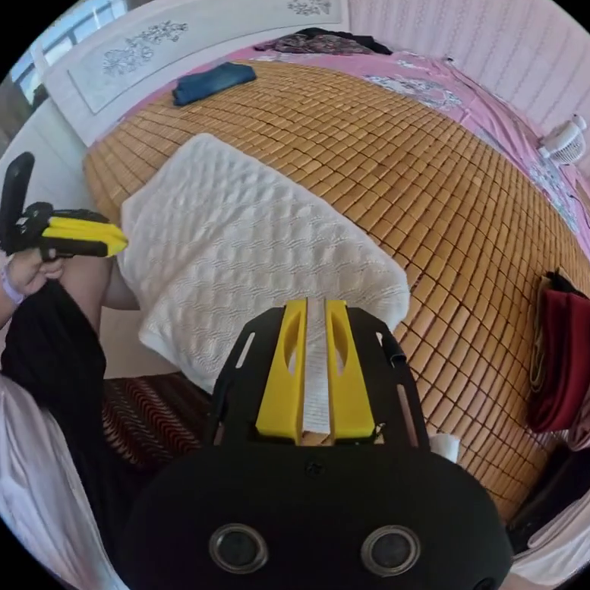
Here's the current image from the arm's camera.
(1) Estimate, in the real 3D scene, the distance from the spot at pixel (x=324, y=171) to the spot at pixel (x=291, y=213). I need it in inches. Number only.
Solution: 4.6
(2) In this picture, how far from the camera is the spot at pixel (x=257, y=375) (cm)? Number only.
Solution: 7.6
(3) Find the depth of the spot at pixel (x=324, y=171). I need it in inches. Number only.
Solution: 12.2
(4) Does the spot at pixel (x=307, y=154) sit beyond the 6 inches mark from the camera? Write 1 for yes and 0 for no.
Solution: 1
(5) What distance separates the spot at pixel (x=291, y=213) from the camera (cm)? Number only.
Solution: 26.4
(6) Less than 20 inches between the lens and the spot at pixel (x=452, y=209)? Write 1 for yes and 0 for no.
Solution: 1
